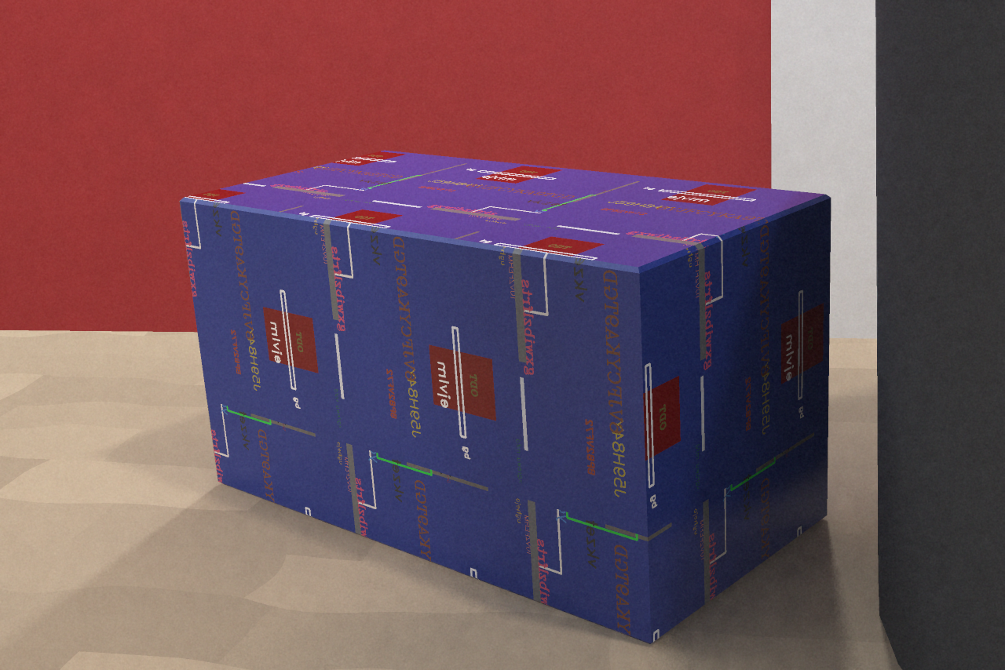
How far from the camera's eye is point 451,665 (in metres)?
0.243

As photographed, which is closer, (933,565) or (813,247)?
(933,565)

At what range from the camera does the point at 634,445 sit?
234 millimetres

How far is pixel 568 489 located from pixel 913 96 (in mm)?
94

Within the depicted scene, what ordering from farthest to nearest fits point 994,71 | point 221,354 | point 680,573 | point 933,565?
point 221,354
point 680,573
point 933,565
point 994,71

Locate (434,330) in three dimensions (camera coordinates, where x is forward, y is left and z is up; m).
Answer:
(0.260, 0.013, 0.001)

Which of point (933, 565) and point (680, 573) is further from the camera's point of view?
point (680, 573)

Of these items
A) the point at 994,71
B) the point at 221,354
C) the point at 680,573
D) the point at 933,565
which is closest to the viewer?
the point at 994,71

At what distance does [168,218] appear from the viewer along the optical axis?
108.30 inches

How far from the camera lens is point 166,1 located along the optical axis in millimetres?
2613

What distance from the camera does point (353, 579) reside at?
0.907 feet

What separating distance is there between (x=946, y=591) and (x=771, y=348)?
0.065m

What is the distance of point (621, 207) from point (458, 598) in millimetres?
84

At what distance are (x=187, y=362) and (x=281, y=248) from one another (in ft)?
0.484

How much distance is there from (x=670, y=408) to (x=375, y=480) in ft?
0.253

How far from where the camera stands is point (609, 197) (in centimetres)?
27.8

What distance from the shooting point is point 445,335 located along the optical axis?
0.259 m

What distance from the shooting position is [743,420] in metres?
0.256

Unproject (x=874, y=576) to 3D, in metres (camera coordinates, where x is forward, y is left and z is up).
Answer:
(0.264, -0.073, -0.048)

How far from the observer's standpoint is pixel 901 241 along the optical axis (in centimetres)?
21.0

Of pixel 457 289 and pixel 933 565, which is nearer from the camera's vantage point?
pixel 933 565

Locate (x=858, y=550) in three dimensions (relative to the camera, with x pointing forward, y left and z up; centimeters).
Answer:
(27.5, -7.3, -4.4)
